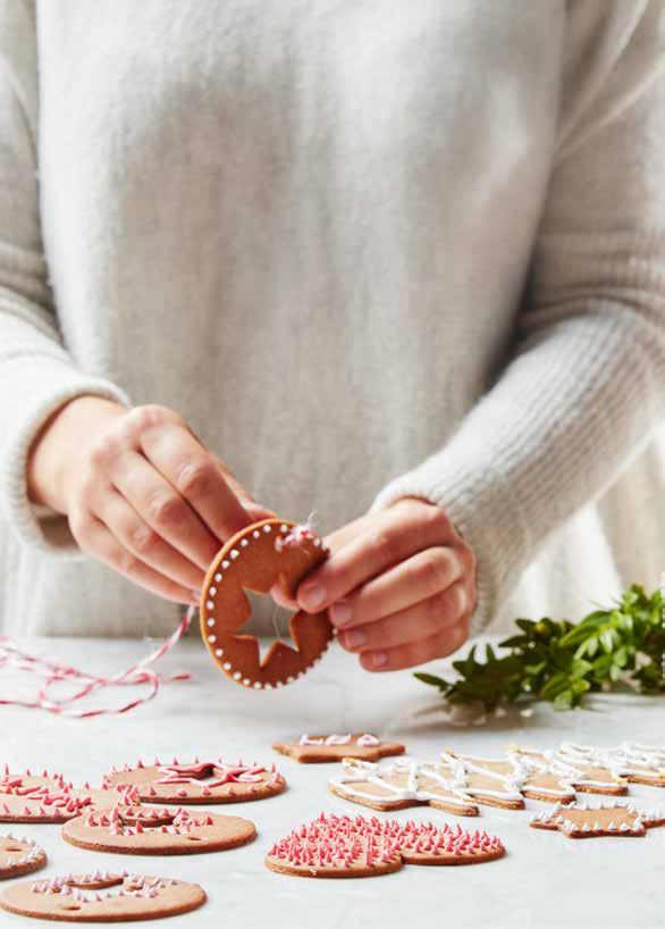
The estimated distance from the tree-shaped cookie at (x=401, y=786) to the gingerbread cookie at (x=375, y=847) is 8.5 centimeters.
The tree-shaped cookie at (x=401, y=786) is at a depth of 77.3 centimeters.
The actual length of the gingerbread cookie at (x=375, y=847) is close to 8.8 centimeters.
The gingerbread cookie at (x=375, y=847) sits 68.9 centimeters from the camera.
